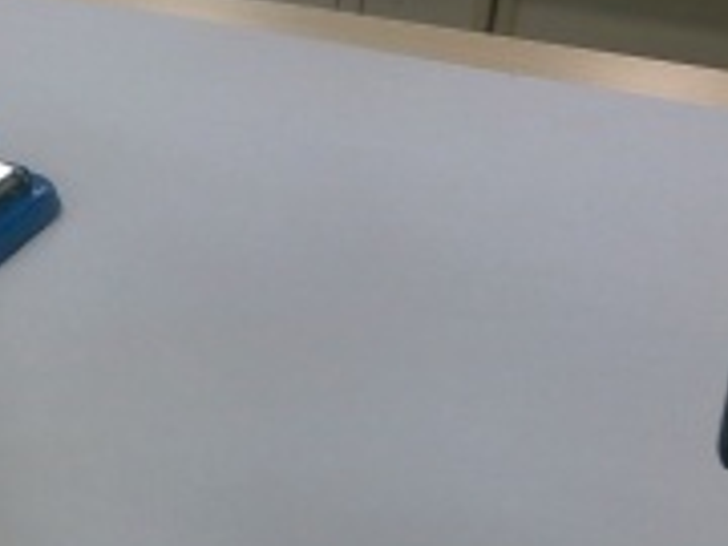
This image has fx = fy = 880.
Estimate how far from the lens point (422, 252) is. -> 11.3 inches.
What's the camera depth reading for point (285, 103)? -> 14.4 inches.
Depth-wise, which is further back, point (645, 543) or point (301, 18)? -> Point (301, 18).
